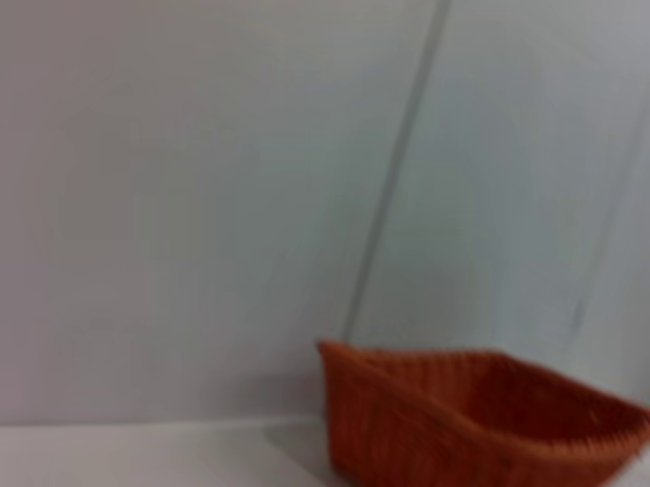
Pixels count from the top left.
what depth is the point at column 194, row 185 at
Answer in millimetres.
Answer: 474 millimetres.
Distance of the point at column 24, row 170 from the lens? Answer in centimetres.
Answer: 40.4 centimetres.
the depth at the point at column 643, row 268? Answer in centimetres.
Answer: 87.0 centimetres.
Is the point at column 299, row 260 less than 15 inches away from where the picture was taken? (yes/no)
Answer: No.
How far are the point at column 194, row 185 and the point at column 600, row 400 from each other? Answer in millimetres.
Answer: 441 millimetres.
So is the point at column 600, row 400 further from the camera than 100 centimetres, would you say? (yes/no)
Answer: No.
